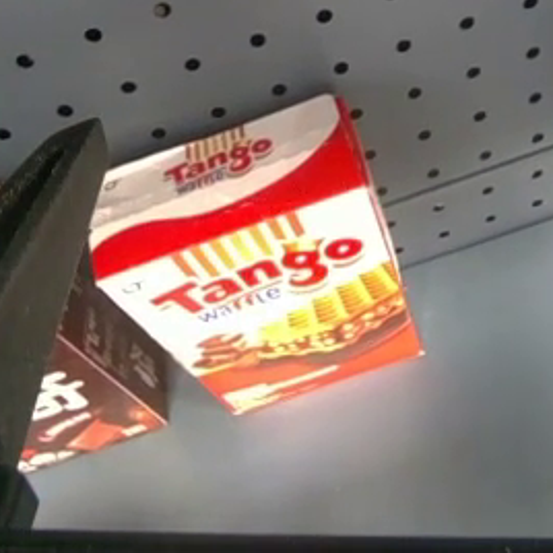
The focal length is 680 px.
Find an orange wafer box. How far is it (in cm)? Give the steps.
Pixel: (244, 261)
Edges: (121, 307), (382, 221)
Apparent span = sqrt((382 - 121)^2 + (307 - 221)^2) = 275 px
True span ≈ 9.9 cm
Depth = focal length * true span / apparent span = 680 * 9.9 / 275 = 24.5 cm
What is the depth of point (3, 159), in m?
0.255
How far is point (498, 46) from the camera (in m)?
0.263
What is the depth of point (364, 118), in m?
0.278
